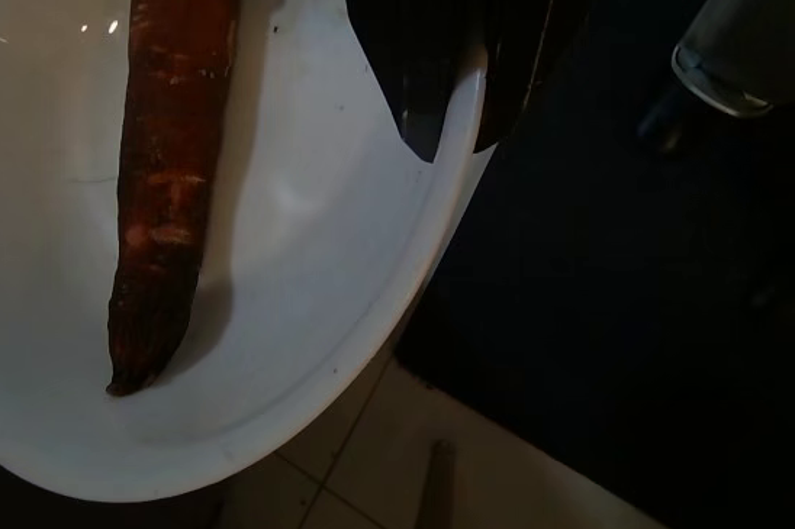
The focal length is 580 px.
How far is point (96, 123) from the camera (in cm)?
15.7
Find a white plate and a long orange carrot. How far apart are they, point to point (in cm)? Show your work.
White plate: pixel (41, 207), depth ≈ 15.3 cm
Long orange carrot: pixel (164, 148), depth ≈ 13.9 cm
Difference in the image plane ≈ 4.2 cm
Depth difference = 15.3 - 13.9 = 1.4 cm
Straight-line distance = √(difference in the image plane² + depth difference²) = √(4.2² + 1.4²) = 4.4 cm
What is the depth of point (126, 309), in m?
0.135
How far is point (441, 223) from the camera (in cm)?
7.6
